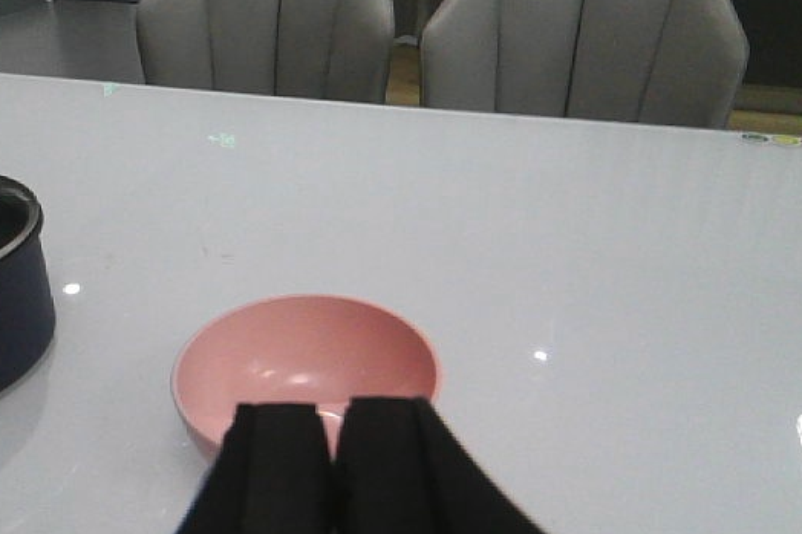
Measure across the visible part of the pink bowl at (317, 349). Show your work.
Real span ≈ 13.6 cm
Opposite edges: (171, 380), (437, 366)
Span in pixels = √((437 − 171)² + (380 − 366)²) = 266 px
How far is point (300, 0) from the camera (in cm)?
139.4
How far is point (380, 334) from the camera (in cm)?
42.3
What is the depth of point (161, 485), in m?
0.39
